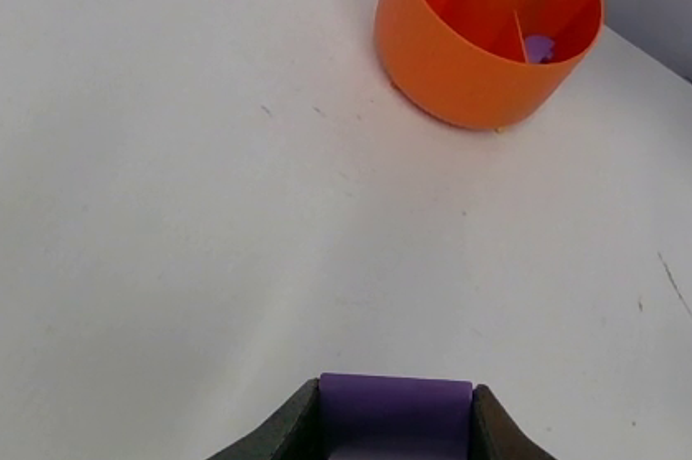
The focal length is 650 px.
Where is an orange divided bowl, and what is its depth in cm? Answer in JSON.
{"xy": [456, 15], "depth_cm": 43.5}
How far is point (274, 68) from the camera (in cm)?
44.5
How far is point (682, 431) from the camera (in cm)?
47.4
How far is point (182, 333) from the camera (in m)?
0.36
